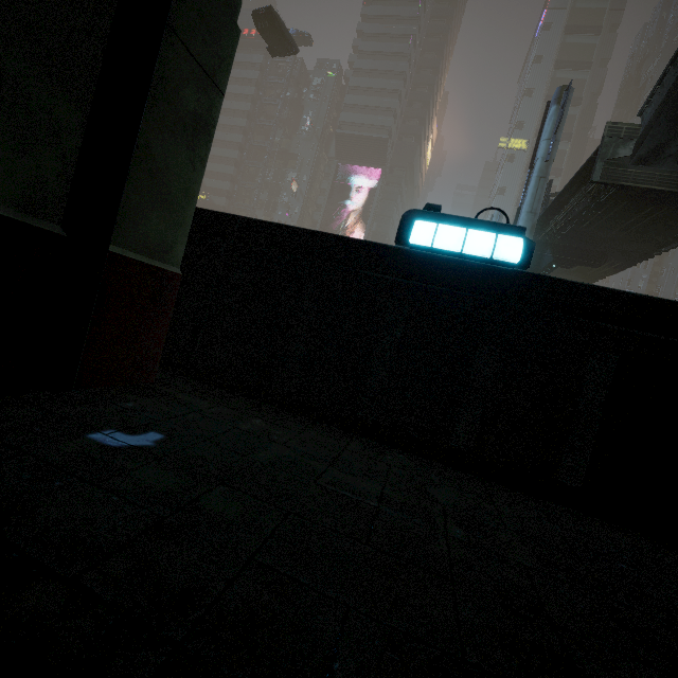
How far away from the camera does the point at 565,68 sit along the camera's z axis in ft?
186

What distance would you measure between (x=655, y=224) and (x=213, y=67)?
16492 mm

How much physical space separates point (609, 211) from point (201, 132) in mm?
15340

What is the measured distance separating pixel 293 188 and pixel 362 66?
871 inches

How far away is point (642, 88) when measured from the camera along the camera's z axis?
60.4 meters

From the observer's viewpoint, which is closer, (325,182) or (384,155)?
(384,155)

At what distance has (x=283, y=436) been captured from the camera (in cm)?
285

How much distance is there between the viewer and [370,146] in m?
56.2

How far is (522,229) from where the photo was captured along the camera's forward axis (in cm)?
328

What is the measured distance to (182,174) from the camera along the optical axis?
10.1ft

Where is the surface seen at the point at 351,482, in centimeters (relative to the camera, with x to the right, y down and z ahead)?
(8, 98, 232)

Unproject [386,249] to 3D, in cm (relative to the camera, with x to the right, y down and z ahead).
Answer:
(50, -95, 358)

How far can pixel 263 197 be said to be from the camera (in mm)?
64250

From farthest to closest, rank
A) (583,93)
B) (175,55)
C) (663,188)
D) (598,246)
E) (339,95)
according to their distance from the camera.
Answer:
(339,95) → (583,93) → (598,246) → (663,188) → (175,55)

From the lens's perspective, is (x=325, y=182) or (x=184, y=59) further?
(x=325, y=182)

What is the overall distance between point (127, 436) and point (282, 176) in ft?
228

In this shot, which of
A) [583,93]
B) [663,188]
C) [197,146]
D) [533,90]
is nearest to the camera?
[197,146]

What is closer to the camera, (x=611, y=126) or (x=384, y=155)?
(x=611, y=126)

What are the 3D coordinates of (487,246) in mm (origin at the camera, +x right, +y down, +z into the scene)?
(1445, -900, 3291)

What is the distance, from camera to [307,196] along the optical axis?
64.3m

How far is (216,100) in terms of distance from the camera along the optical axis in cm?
323

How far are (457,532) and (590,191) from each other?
49.5 feet

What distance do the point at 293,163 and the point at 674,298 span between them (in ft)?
214
